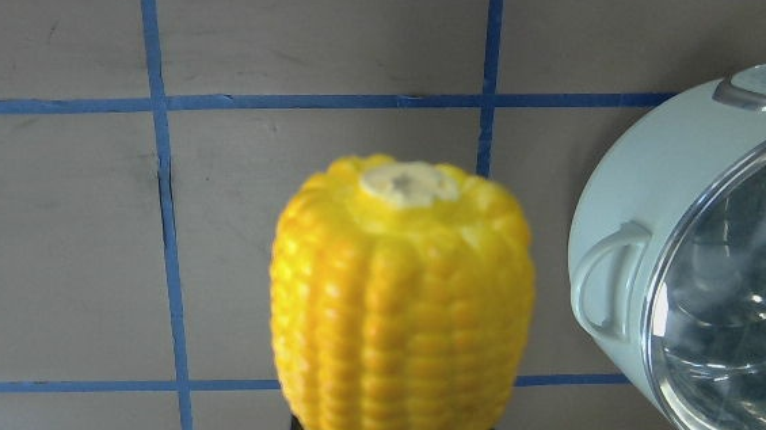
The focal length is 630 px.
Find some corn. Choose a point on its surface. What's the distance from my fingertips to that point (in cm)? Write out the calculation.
Where the fingertips would meet: at (384, 429), depth ≈ 16.0 cm
Corn: at (403, 270), depth ≈ 10.1 cm
Ahead = object depth - fingertip depth = 10.1 - 16.0 = -5.9 cm
Right of the fingertips ≈ -0.1 cm
Down from the fingertips ≈ -4.7 cm
Total distance = √(ahead² + right² + down²) = √((-5.9)² + (-0.1)² + (-4.7)²) = 7.5 cm
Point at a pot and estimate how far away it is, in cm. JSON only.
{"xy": [667, 229], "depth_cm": 35.8}
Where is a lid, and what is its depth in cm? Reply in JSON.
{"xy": [726, 282], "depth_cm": 44.5}
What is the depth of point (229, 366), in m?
0.525
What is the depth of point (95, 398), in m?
0.532
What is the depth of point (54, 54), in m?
0.443
